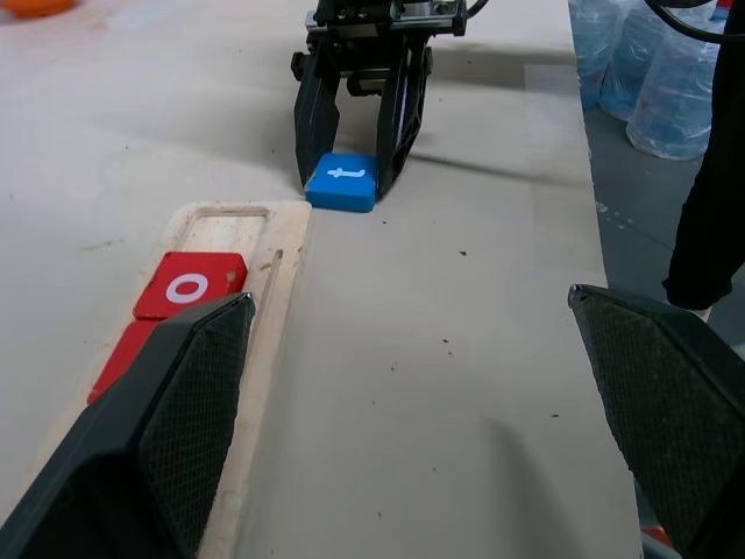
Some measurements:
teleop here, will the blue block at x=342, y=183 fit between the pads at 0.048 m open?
Yes
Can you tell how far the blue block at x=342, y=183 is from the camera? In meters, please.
0.202 m
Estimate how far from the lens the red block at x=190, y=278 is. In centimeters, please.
16.2 cm
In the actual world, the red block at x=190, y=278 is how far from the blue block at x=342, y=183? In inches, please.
3.0 in
